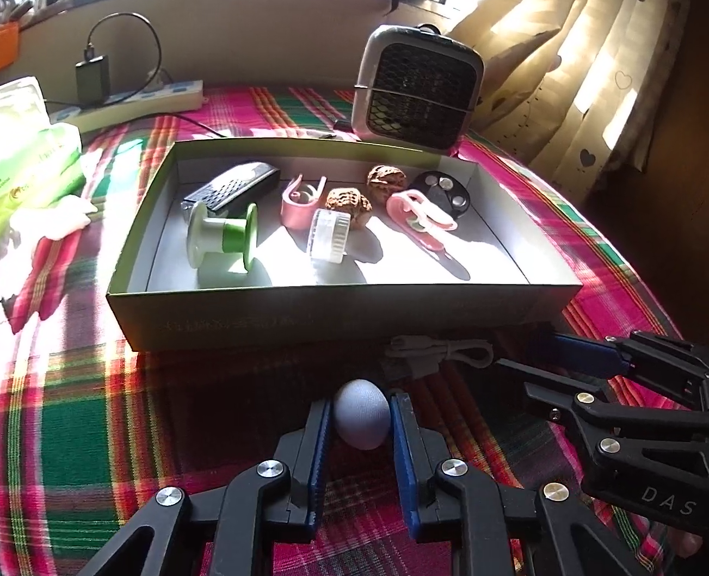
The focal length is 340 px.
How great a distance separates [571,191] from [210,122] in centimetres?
89.2

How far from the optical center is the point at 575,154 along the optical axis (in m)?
0.70

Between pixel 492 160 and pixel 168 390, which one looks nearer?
pixel 168 390

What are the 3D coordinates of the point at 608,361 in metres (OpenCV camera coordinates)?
(0.125, 0.033, 0.127)

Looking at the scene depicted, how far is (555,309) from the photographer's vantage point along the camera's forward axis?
0.18 meters

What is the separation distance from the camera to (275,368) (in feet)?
0.44

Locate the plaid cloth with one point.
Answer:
(61, 427)

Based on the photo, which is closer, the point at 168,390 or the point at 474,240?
the point at 168,390

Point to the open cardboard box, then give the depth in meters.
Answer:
(337, 313), 0.131 meters

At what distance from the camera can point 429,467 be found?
0.07 metres

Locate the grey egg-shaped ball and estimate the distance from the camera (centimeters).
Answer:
(364,420), 10.3 centimeters

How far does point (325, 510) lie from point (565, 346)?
13.8 cm

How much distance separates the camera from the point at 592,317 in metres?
0.21

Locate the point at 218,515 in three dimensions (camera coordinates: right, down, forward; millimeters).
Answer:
(-32, 51, 59)

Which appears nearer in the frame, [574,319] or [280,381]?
[280,381]

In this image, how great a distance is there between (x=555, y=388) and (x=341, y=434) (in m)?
0.09

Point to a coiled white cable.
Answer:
(436, 353)

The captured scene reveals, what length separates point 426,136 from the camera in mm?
302

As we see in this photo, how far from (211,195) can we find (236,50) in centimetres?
45.4

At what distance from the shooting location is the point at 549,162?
745 mm

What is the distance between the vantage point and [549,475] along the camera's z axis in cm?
11.9
